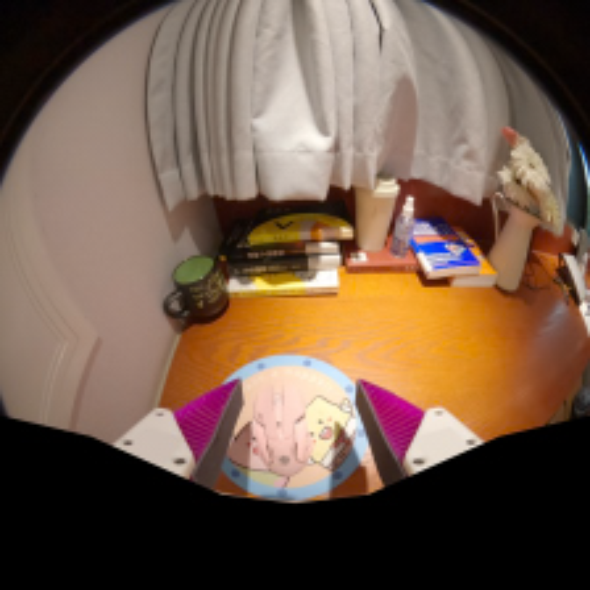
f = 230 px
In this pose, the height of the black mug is 3.9 inches.
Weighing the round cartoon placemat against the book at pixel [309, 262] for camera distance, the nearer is the round cartoon placemat.
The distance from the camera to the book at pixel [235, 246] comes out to 17.9 inches.
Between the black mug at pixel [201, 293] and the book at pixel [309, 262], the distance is 8.0 inches.
